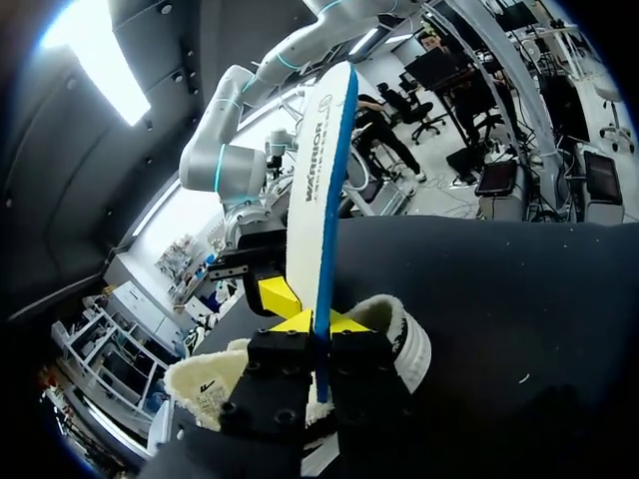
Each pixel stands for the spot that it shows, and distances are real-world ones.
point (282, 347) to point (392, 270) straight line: 0.19 m
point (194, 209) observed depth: 3.81 m
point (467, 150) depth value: 1.48 m
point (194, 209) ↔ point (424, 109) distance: 4.62 m
